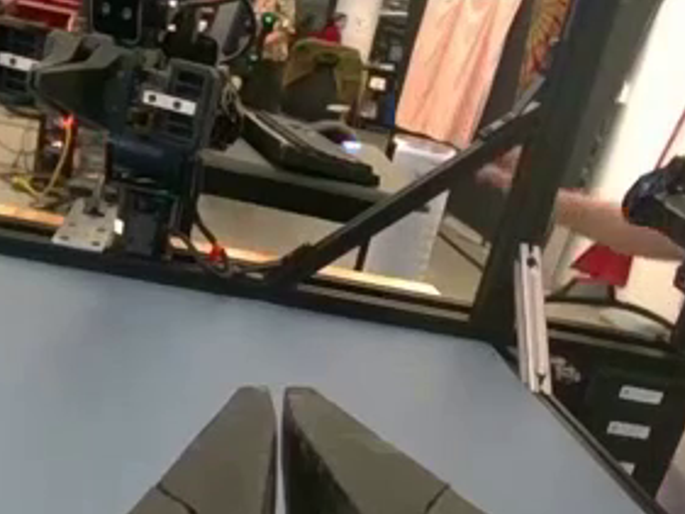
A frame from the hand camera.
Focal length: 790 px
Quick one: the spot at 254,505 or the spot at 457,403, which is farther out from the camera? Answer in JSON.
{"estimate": "spot at 457,403"}
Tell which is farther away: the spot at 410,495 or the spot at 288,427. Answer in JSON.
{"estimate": "spot at 288,427"}
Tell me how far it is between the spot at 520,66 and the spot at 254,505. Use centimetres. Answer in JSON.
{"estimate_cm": 538.4}
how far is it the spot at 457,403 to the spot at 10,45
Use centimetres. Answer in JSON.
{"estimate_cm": 44.8}
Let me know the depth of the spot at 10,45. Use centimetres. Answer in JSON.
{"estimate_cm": 57.4}
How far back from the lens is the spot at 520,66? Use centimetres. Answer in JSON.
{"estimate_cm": 520.6}
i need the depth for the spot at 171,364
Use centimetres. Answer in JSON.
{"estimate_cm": 57.9}
